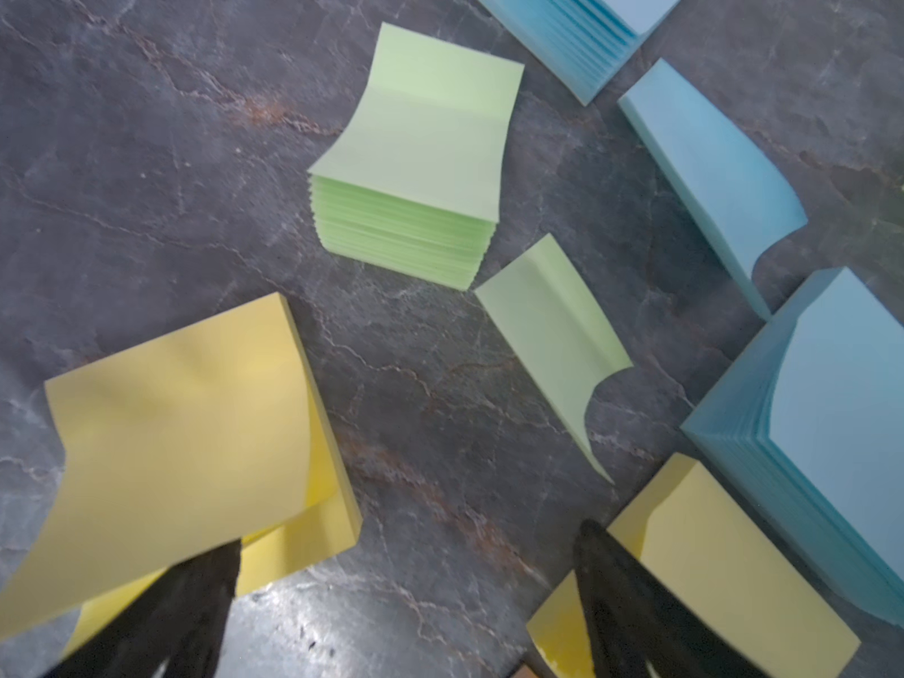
To place the curled yellow page at column 681, row 528 at the thin green page at column 538, row 300, the robot would have to move it horizontally to the left in the image.
Vertical direction of the curled yellow page at column 681, row 528 from the thin green page at column 538, row 300 in the frame: down
